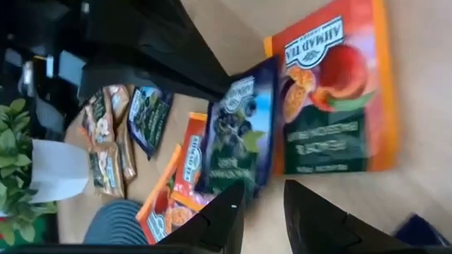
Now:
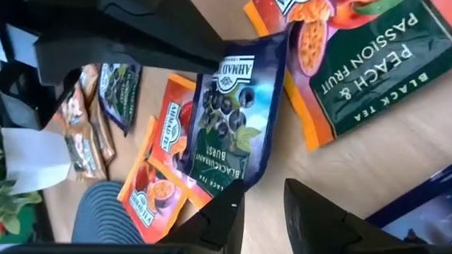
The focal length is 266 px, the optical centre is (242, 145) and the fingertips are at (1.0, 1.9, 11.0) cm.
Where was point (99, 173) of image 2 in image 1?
[117, 191]
